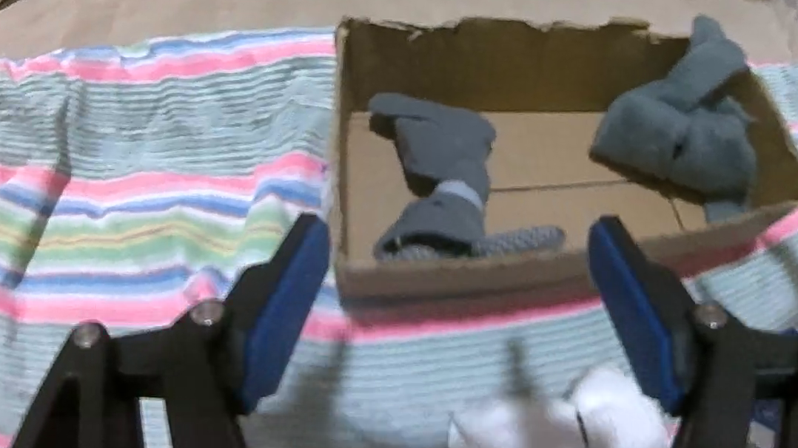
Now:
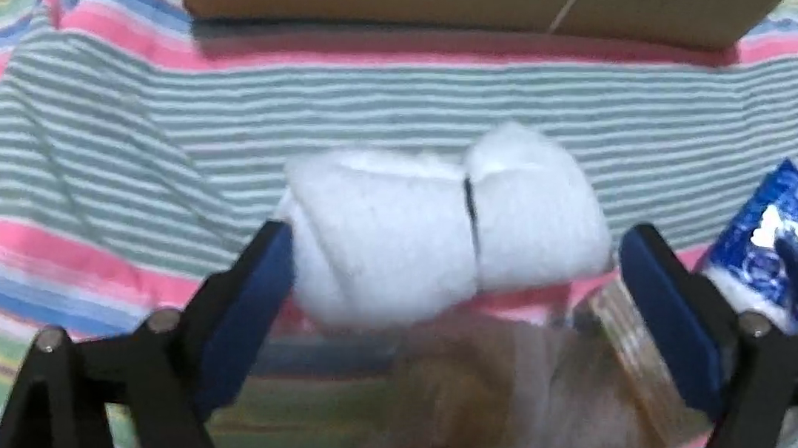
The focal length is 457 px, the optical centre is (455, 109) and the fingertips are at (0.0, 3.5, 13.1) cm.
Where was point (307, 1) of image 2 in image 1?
[443, 288]
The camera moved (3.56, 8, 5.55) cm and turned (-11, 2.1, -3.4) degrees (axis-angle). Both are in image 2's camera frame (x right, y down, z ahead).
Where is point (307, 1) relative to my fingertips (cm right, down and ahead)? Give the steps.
Same point in image 1: (443, 288)
Lens distortion: too large to triangulate
Depth ≈ 15.2 cm
Right of the camera ≈ -5.2 cm
Down from the camera ≈ -3.8 cm
From the fingertips = (right, down, depth) - fingertips = (-5.2, -3.8, 15.2) - (0.0, 3.5, 13.1) = (-5.2, -7.3, 2.1) cm
Between the fingers? no
